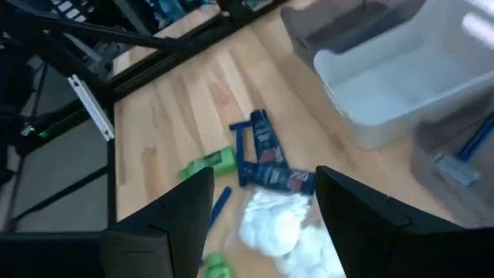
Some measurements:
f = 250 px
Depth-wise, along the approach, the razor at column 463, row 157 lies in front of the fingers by 16.4 cm.
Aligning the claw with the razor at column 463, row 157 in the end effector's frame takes 23.9 cm right and 6.6 cm down.
